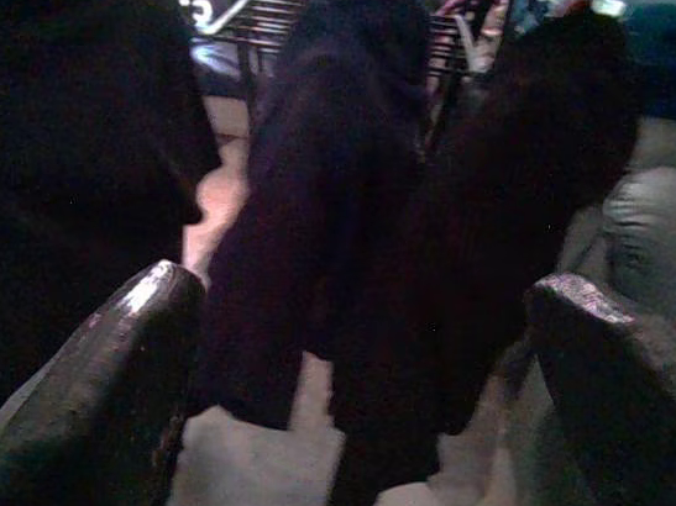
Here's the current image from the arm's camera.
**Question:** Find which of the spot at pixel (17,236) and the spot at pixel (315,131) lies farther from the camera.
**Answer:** the spot at pixel (17,236)

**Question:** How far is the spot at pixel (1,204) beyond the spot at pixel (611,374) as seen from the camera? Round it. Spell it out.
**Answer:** thirty-one centimetres

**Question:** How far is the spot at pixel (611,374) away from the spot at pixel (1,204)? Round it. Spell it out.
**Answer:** forty-four centimetres

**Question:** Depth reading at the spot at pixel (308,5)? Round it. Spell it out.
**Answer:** thirty-five centimetres

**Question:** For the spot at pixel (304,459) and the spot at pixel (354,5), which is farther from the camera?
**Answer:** the spot at pixel (304,459)

